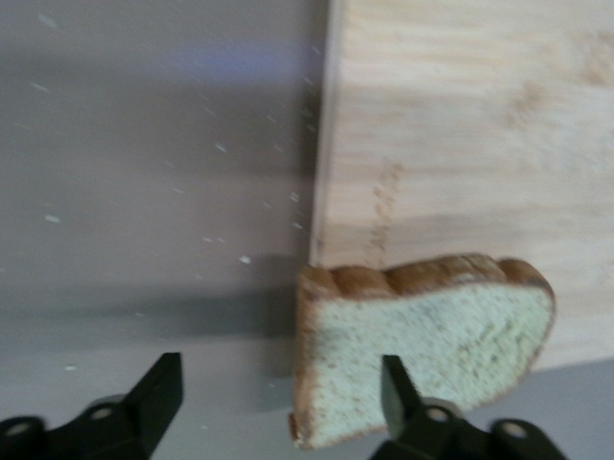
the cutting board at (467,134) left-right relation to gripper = Right
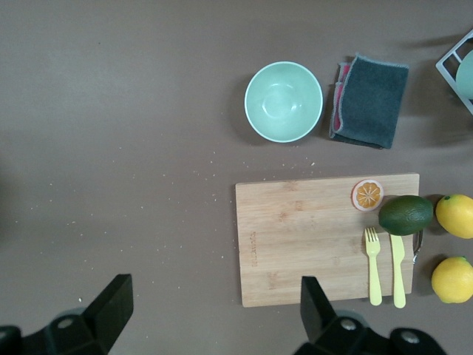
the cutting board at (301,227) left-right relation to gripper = Right
